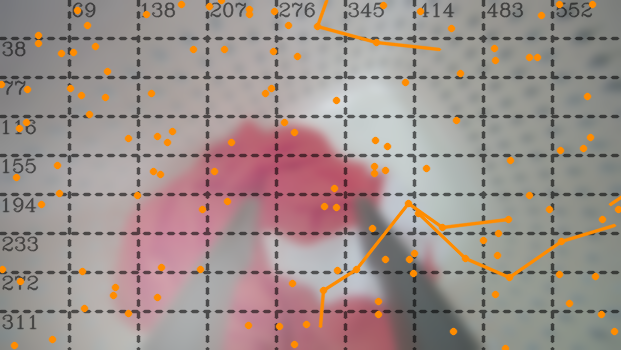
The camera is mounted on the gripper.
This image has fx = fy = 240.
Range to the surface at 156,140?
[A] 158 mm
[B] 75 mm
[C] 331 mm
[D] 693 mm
[A] 158 mm
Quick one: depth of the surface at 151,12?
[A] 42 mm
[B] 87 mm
[B] 87 mm
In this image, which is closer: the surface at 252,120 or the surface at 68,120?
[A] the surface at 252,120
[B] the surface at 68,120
[B] the surface at 68,120
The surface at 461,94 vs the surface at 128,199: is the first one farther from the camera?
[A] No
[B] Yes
[A] No
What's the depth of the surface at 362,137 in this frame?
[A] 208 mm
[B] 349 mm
[A] 208 mm
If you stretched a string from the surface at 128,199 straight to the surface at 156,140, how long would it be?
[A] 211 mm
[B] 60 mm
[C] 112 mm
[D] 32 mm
[B] 60 mm
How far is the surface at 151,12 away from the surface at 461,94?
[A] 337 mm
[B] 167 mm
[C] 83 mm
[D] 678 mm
[B] 167 mm
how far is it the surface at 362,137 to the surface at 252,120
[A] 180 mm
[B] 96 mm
[B] 96 mm
